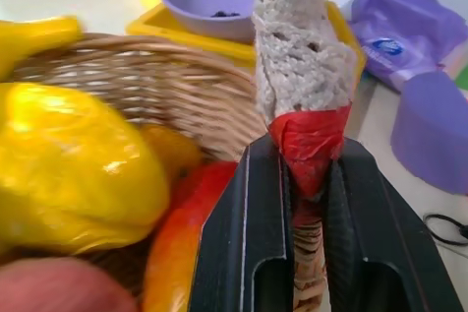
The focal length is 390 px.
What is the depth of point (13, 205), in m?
0.164
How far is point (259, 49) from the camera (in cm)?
8.2
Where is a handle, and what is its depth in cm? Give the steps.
Position in the image: (295, 23)
Edges: (256, 49), (338, 39)
Apparent size = sqrt((338 - 256)**2 + (49 - 39)**2) = 83 px
Physical size ~ 1.7 cm
Depth = focal length * physical size / apparent size = 390 * 1.7 / 83 = 8.0 cm
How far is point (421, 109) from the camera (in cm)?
28.8
